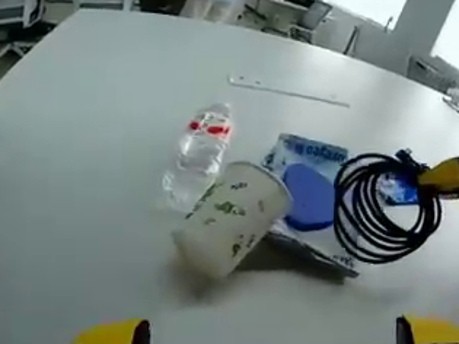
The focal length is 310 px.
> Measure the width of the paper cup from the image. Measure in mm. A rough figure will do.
55
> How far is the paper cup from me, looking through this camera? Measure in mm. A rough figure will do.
225
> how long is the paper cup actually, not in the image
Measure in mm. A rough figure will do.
96
